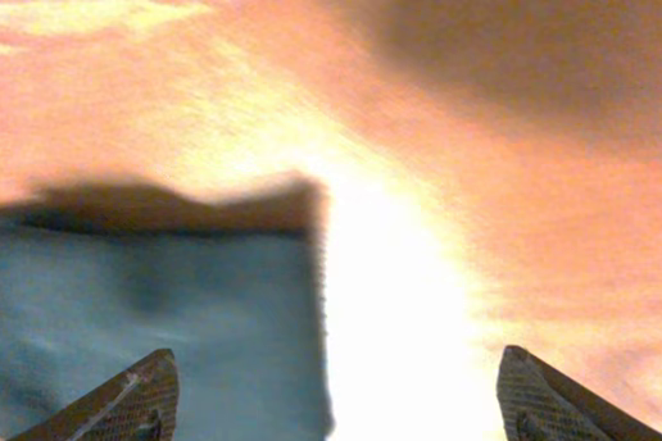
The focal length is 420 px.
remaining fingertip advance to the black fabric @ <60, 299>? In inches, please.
Still 4.6 in.
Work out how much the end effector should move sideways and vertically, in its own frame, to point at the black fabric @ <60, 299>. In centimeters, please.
The alignment correction needed for the black fabric @ <60, 299> in the gripper frame is 15.0 cm to the left and 5.7 cm down.
